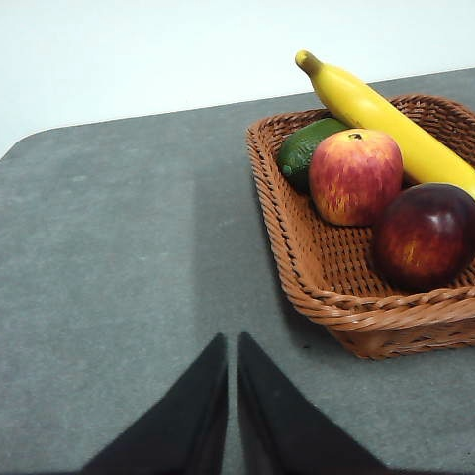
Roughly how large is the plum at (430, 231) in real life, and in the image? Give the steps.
Actual size ≈ 6.9 cm
Edges: (384, 278), (468, 194)
Size in the image = √((468 − 384)² + (278 − 194)²) = 119 px
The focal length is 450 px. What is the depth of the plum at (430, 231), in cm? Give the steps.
Distance = focal length × actual size ÷ size in the image = 450 × 6.9 ÷ 119 = 26.1 cm
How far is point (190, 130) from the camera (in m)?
0.63
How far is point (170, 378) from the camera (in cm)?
26.3
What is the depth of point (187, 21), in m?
0.64
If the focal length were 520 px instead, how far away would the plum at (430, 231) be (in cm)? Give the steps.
Distance = focal length × actual size ÷ size in the image = 520 × 6.9 ÷ 119 = 30.2 cm
